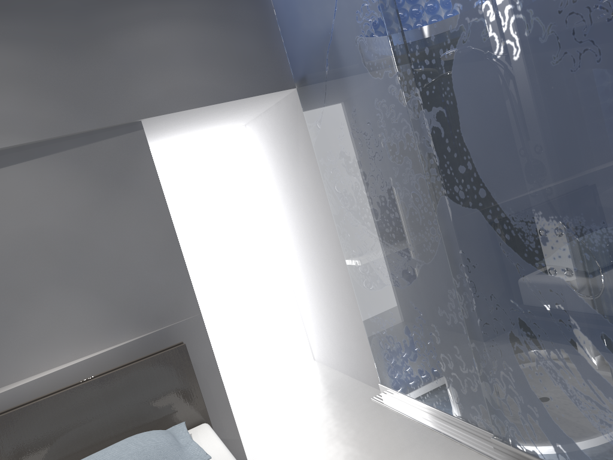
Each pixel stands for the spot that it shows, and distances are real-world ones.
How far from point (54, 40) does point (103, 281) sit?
1239 mm

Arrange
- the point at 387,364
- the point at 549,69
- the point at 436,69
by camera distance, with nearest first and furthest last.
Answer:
the point at 549,69, the point at 436,69, the point at 387,364

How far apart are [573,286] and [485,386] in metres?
0.79

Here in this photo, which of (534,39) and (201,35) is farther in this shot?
(201,35)

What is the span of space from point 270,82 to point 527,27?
69.7 inches

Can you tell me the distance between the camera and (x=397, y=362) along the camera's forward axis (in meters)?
3.09

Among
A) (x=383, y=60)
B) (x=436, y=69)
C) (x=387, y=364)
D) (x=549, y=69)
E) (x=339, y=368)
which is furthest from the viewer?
(x=339, y=368)

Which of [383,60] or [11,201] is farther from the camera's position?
[11,201]

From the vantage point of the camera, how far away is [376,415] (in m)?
3.15

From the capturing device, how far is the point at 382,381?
3346 millimetres

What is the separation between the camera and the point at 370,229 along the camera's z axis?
2917 mm

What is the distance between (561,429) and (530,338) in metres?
0.37

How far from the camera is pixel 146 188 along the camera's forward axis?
2857 mm

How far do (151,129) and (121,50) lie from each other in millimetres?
526

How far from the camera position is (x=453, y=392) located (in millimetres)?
2670

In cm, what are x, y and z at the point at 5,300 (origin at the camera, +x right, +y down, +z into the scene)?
(-146, 34, 257)

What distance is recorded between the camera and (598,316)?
1.74 m

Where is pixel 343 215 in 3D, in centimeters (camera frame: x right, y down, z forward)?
(22, -8, 316)

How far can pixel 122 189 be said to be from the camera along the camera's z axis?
281cm

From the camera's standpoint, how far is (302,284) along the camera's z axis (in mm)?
4142

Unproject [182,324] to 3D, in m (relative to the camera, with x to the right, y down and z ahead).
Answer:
(-0.67, 0.52, 2.90)

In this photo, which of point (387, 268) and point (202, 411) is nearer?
point (202, 411)

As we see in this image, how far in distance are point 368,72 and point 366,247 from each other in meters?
0.99
